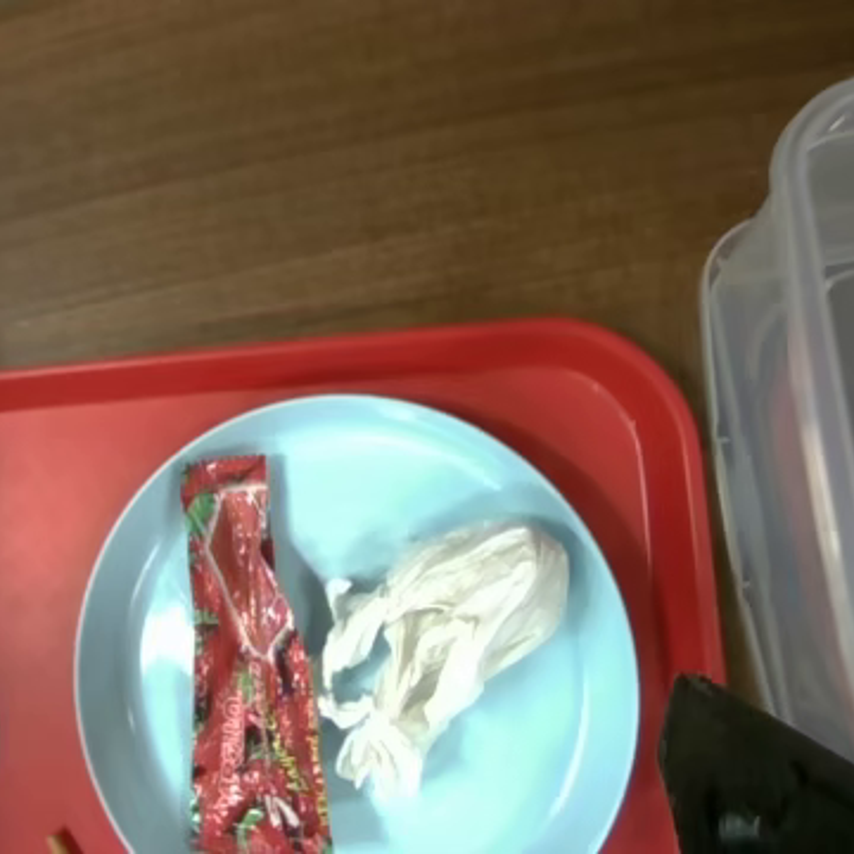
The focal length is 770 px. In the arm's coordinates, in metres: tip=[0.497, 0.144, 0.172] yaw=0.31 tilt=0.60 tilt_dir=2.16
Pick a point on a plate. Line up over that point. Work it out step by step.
Plate: at (387, 473)
Going straight down, the gripper lands at: (414, 605)
Gap right in the picture ≈ -0.010 m
Gap up in the picture ≈ 0.043 m
Picture right, in the arm's axes = (cos(yaw), sin(yaw)) = (cos(0.31), sin(0.31)) = (0.952, 0.305)
Picture up, in the arm's axes = (-sin(yaw), cos(yaw)) = (-0.305, 0.952)
Move = gap right * picture right + gap up * picture up = -0.010 * (0.952, 0.305) + 0.043 * (-0.305, 0.952) = (-0.023, 0.038) m
Goal = tip + move = (0.497, 0.144) + (-0.023, 0.038) = (0.474, 0.182) m
Distance to move = sqrt((-0.023)^2 + 0.038^2) = 0.044 m
Lined up before the move (within 0.02 m)? 0.044 >= 0.02, so no
